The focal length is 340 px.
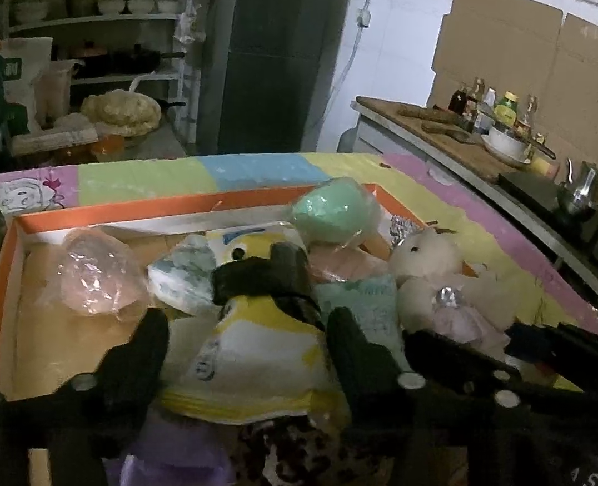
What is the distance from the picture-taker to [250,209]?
9.69 inches

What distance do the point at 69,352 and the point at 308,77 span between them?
78.40 inches

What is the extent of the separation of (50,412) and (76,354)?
0.10 m

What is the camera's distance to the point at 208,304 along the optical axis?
0.506 ft

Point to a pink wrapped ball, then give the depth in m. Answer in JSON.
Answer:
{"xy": [93, 277], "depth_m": 0.141}

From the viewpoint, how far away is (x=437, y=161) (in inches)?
34.68

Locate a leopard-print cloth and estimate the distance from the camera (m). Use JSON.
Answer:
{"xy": [271, 477], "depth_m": 0.102}

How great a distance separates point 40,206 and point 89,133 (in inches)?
24.61

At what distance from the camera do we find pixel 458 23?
44.69 inches

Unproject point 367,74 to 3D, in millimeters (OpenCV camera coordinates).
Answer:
(400, -912, 1689)

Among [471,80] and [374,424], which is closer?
[374,424]

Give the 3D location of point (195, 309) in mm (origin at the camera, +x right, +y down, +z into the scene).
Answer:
(-49, 32, 157)

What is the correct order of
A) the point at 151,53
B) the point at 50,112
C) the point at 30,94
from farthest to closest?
1. the point at 151,53
2. the point at 50,112
3. the point at 30,94

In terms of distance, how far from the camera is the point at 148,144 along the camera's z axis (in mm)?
966

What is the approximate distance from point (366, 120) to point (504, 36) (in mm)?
725

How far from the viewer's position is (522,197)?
2.262 ft

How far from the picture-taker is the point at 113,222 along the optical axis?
0.20m

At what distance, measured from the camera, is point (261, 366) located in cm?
10.1

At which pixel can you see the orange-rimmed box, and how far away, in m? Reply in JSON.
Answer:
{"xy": [0, 310], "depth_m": 0.119}

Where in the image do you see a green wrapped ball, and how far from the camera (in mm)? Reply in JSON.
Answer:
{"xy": [332, 210], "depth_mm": 207}

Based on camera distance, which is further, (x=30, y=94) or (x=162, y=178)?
(x=30, y=94)

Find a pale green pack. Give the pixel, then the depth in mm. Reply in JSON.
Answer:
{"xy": [365, 305], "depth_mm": 154}
